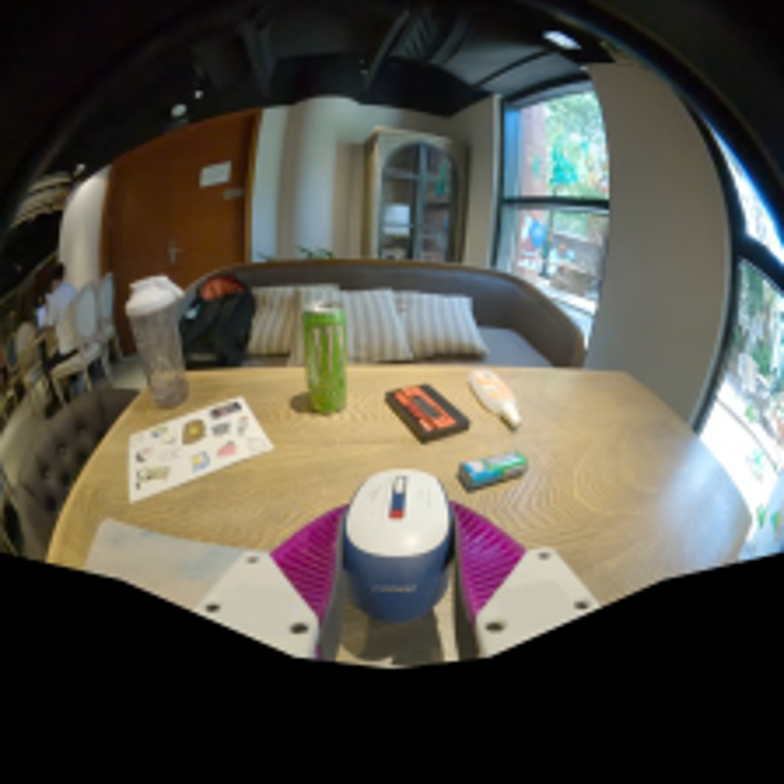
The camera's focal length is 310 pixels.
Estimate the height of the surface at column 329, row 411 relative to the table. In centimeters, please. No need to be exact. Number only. 0
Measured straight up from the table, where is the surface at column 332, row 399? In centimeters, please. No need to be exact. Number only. 2
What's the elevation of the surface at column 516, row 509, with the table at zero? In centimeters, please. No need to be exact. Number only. 0
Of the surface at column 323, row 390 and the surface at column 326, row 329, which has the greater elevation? surface at column 326, row 329
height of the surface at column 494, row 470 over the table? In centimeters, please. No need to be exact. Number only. 2
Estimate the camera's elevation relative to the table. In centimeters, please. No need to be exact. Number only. 25
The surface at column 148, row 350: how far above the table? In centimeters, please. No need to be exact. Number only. 11
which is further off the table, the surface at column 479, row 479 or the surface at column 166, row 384 surface at column 166, row 384
